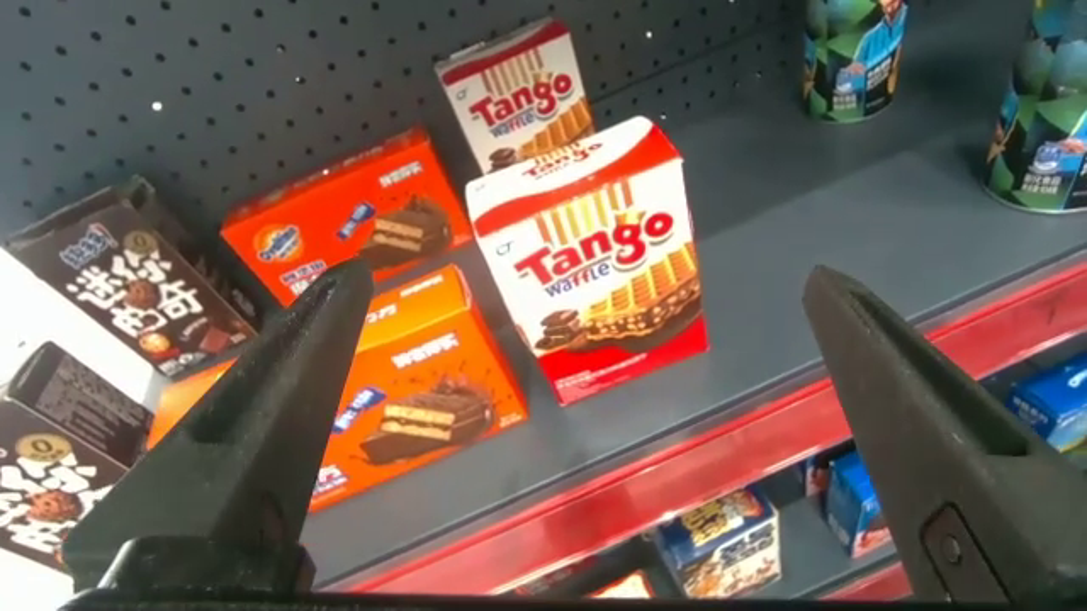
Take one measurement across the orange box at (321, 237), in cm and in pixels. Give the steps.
Real size ≈ 17.2 cm
Edge pixels: (253, 269), (447, 181)
Apparent size = √((447 − 253)² + (269 − 181)²) = 213 px
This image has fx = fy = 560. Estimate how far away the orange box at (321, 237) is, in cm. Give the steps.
Depth = focal length × real size / apparent size = 560 × 17.2 / 213 = 45.2 cm
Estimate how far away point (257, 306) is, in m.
0.510
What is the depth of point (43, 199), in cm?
41.2
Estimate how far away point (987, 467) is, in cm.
7.3
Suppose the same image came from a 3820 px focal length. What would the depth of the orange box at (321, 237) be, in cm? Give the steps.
Depth = focal length × real size / apparent size = 3820 × 17.2 / 213 = 308.5 cm
